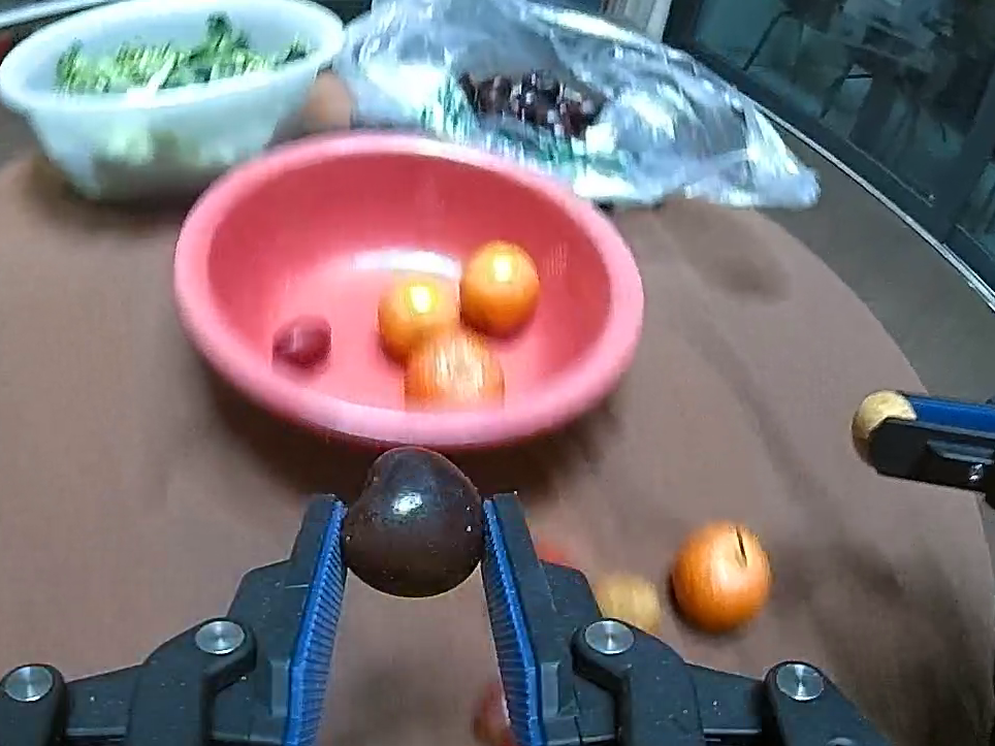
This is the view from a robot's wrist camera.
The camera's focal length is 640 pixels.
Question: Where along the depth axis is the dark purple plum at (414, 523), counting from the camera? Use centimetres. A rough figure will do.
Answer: 11 centimetres

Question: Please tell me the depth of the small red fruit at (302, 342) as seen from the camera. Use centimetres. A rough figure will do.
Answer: 29 centimetres

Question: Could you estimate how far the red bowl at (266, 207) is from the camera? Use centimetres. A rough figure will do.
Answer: 32 centimetres

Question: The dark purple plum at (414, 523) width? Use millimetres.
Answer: 26 millimetres

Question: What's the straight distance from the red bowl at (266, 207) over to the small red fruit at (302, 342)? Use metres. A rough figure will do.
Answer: 0.08 metres

